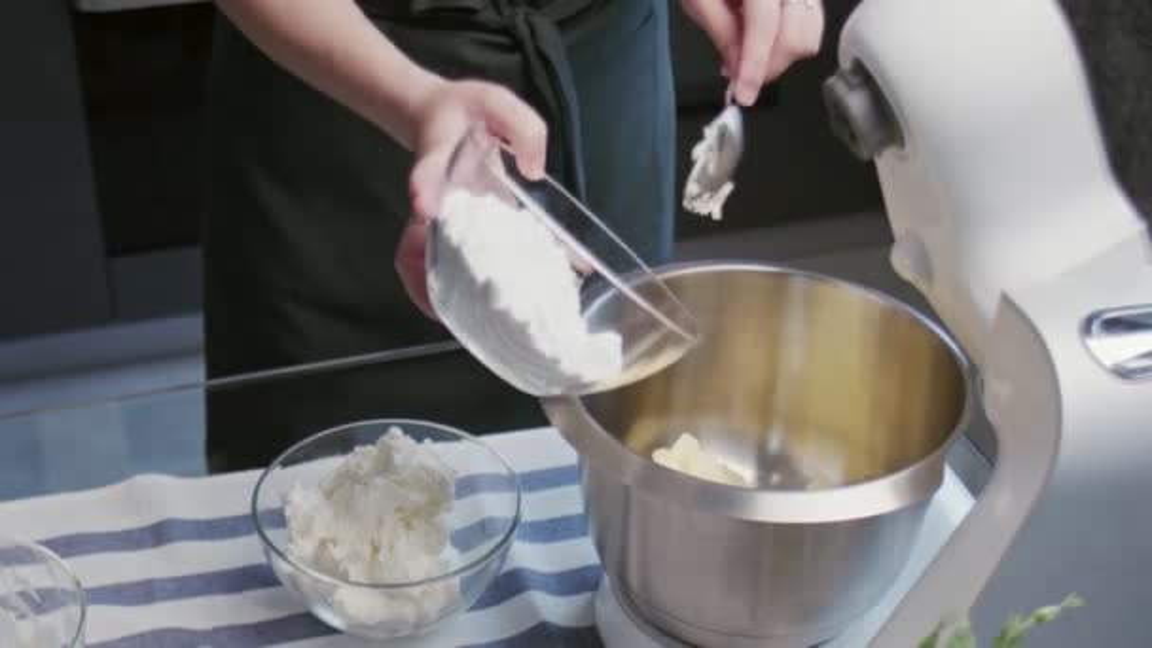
| front-most of the metal spoon, the mixer bowl rim | The mixer bowl rim. |
| the point at (234, 486) or the point at (982, 319) farther away | The point at (234, 486). |
| the glass bowl located at (595, 273) camera depth | 1.2 m. |
| camera depth of the white cream located at (378, 533) | 1.3 m. |
| true distance the metal spoon located at (715, 162) to the mixer bowl rim located at (766, 501) | 0.3 m. |
